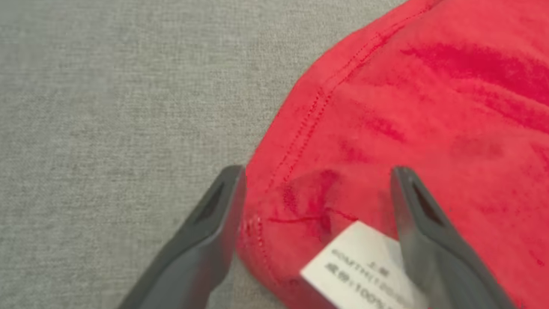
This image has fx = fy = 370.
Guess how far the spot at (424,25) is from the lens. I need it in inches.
6.5 in
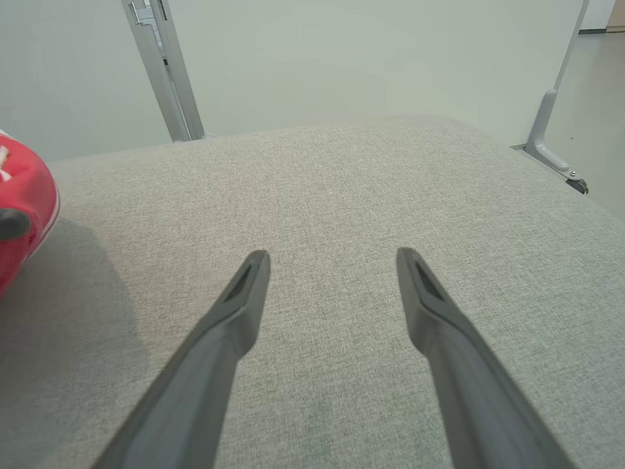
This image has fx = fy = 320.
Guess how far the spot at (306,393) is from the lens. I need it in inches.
6.2 in
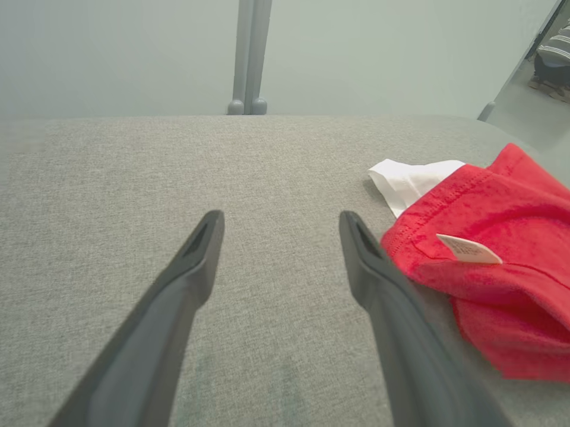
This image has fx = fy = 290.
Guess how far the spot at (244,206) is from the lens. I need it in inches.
9.5 in
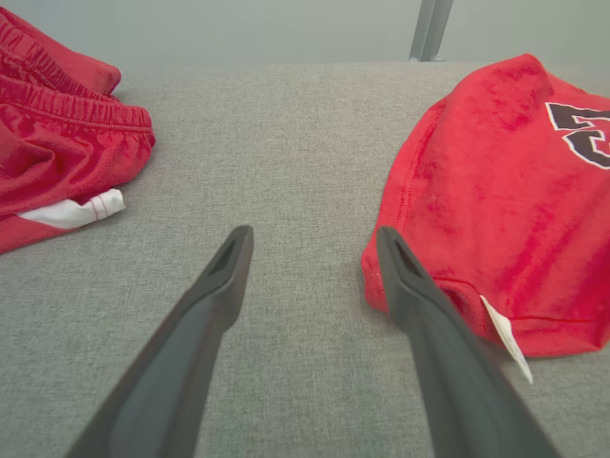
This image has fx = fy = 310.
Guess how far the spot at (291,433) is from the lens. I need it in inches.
5.1 in
